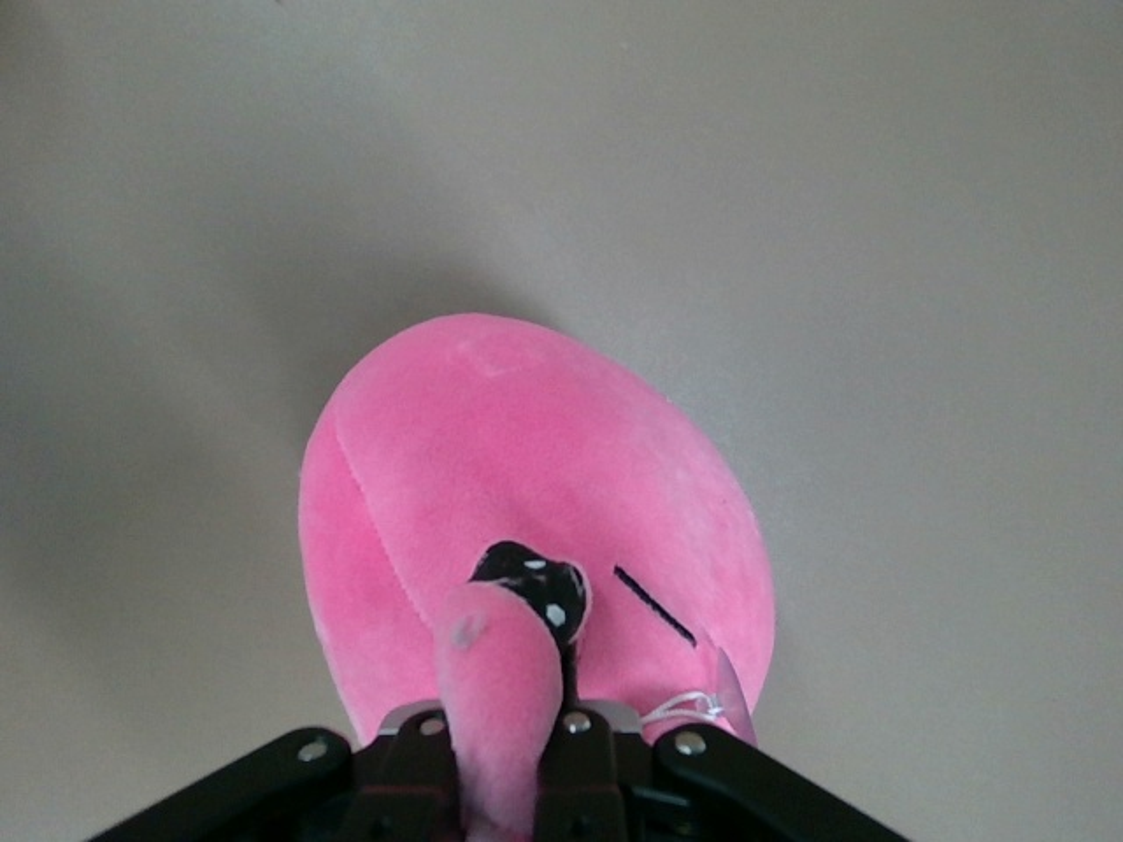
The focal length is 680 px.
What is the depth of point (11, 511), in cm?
35.8
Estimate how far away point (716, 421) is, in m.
0.354
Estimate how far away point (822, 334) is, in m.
0.351
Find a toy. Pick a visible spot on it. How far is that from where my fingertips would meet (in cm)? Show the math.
Where the fingertips would meet: pixel (521, 670), depth ≈ 16.4 cm
Toy: pixel (481, 439), depth ≈ 26.0 cm
Ahead = object depth − fingertip depth = 26.0 − 16.4 = 9.6 cm
Right of the fingertips ≈ -2.1 cm
Down from the fingertips ≈ -5.4 cm
Total distance = √(ahead² + right² + down²) = √(9.6² + (-2.1)² + (-5.4)²) = 11.2 cm
